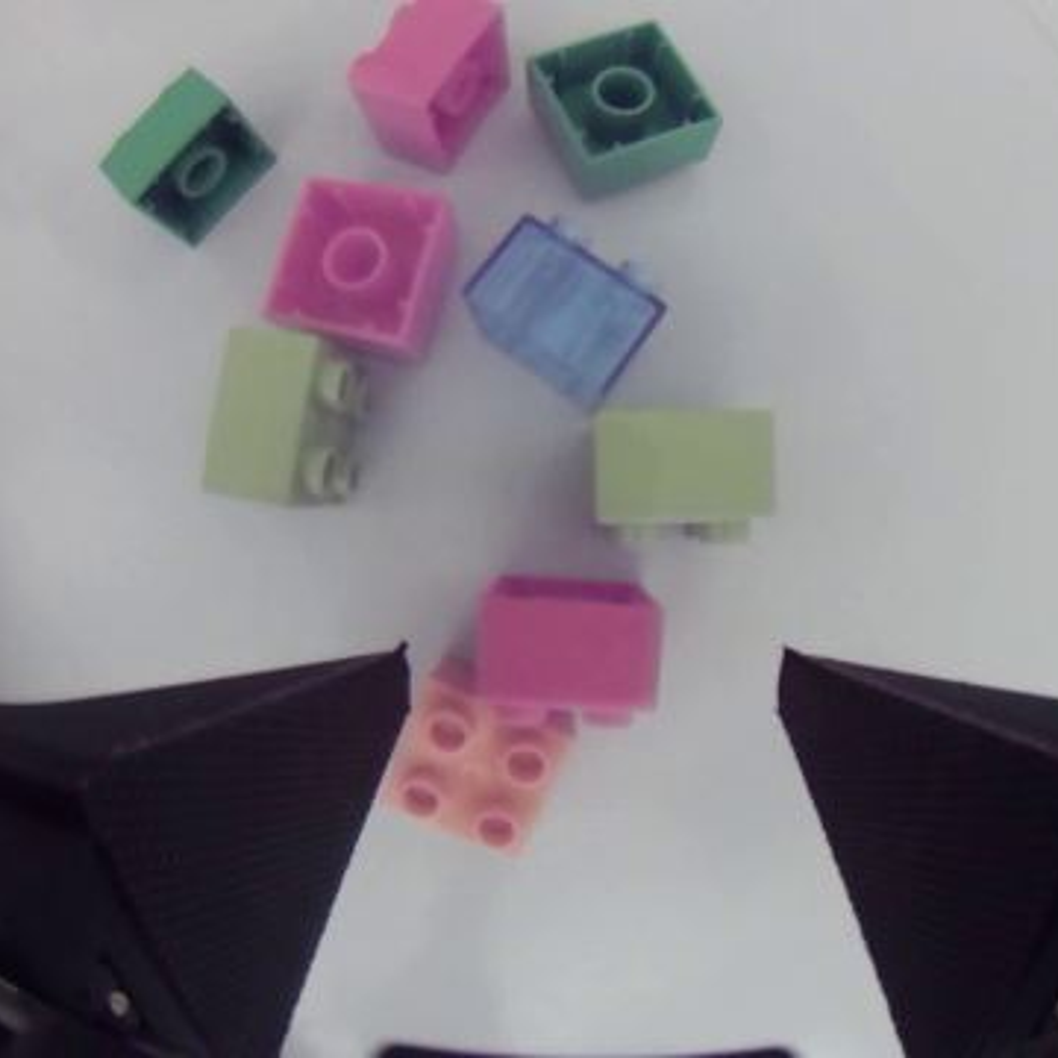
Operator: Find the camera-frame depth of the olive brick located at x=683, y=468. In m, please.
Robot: 0.113 metres
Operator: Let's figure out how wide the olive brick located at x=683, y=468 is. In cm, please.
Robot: 2.0 centimetres
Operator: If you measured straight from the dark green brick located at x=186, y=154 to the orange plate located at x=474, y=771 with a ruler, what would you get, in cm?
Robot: 14.8 centimetres
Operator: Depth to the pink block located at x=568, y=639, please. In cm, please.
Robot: 11.1 centimetres
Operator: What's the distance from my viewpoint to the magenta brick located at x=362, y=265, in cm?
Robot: 12.5 centimetres
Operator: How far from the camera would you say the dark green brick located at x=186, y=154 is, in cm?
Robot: 11.5 centimetres
